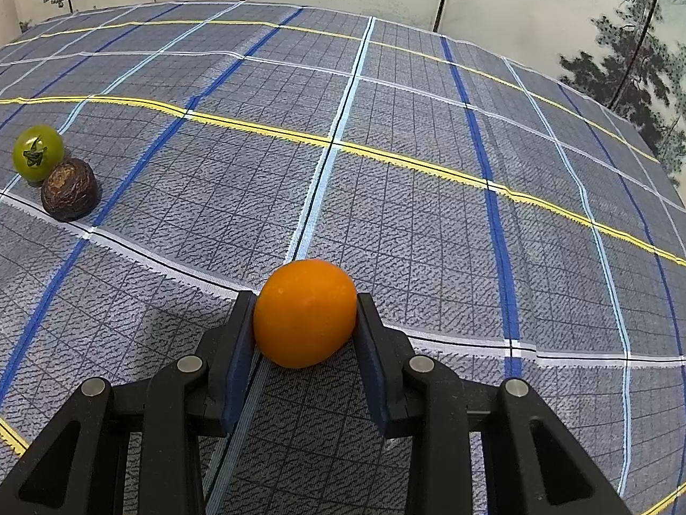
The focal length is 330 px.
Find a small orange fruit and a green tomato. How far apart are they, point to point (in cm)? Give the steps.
Small orange fruit: at (303, 317), depth ≈ 9.8 cm
Green tomato: at (39, 148), depth ≈ 14.7 cm
Offset in the image plane ≈ 17.4 cm
Depth offset = 14.7 - 9.8 = 4.9 cm
Total distance = √(offset in the image plane² + depth offset²) = √(17.4² + 4.9²) = 18.1 cm
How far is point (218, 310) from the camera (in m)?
0.12
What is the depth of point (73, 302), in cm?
11.8
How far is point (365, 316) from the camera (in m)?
0.10
